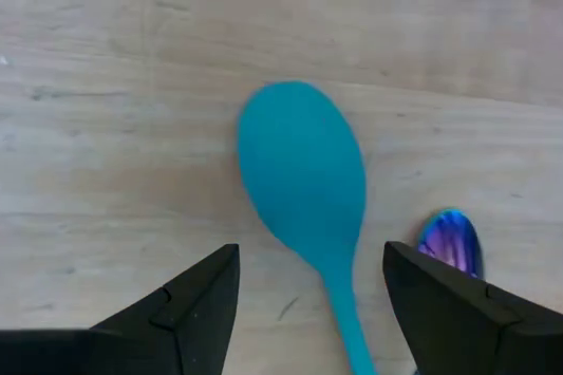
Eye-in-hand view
Input: Horizontal and vertical move so the jaws point at the teal spoon at pixel x=303, y=190? Answer in inches. Count left and up as positive.
Output: 0.1, 0.7
Input: Report the distance the teal spoon at pixel x=303, y=190 lies ahead of the fingertips along the gripper's heading. Answer in inches.
Output: 0.3
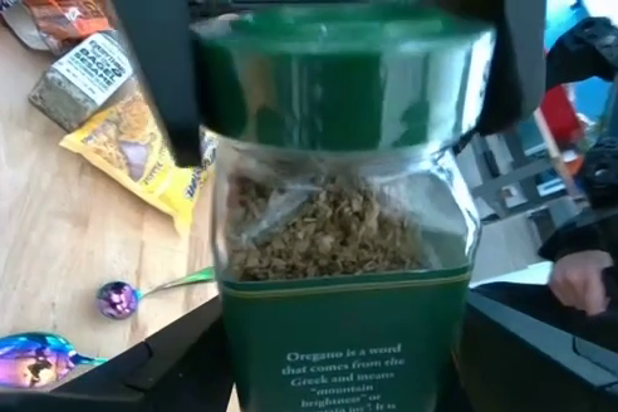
Input: Horizontal and vertical move so the jaws point at the oregano jar at pixel x=336, y=251? Answer in inches. Use signs: + is left and up.
Output: 0.2, 1.1
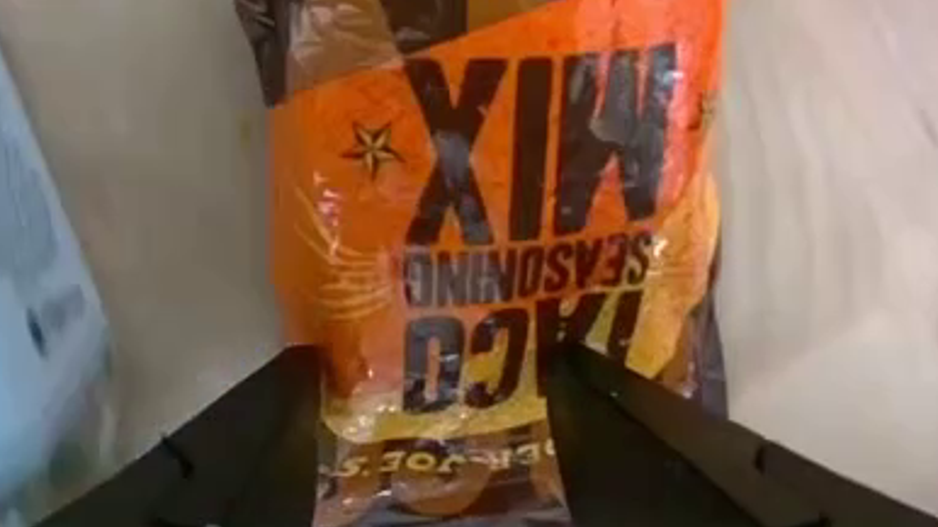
Input: Horizontal and vertical move so the jaws point at the orange-and-brown taco seasoning packet at pixel x=511, y=214? Answer in inches. Count left and up as positive.
Output: -0.3, 1.0
